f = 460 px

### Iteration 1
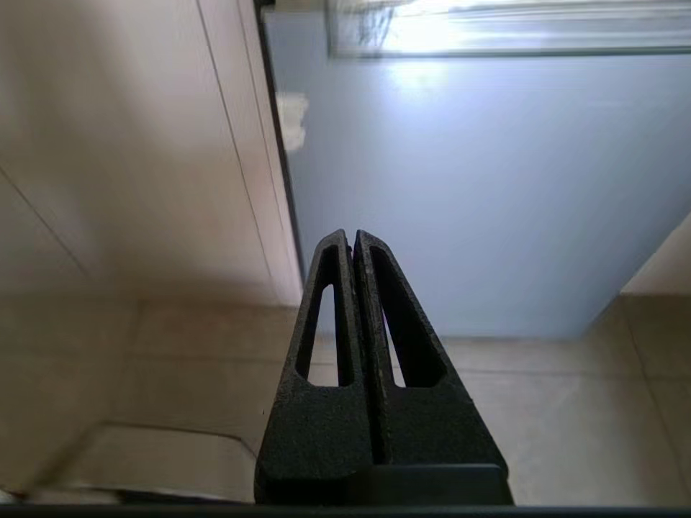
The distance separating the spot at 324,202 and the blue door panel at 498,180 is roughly 0.263 m.

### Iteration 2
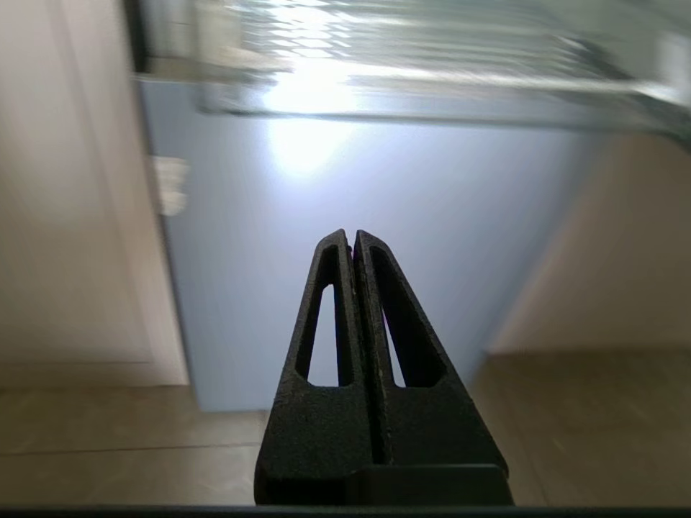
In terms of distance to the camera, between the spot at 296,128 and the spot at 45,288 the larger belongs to the spot at 45,288.
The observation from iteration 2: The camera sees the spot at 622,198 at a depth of 0.876 m.
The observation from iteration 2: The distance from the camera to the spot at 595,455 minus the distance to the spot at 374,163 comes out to 0.475 m.
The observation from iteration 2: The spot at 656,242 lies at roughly 0.983 m from the camera.
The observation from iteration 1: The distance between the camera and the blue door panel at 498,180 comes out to 0.704 m.
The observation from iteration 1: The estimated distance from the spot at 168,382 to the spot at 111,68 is 0.709 m.
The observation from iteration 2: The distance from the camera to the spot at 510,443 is 1.099 m.
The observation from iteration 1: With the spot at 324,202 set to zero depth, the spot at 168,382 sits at 0.321 m.
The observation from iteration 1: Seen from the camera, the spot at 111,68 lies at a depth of 0.642 m.
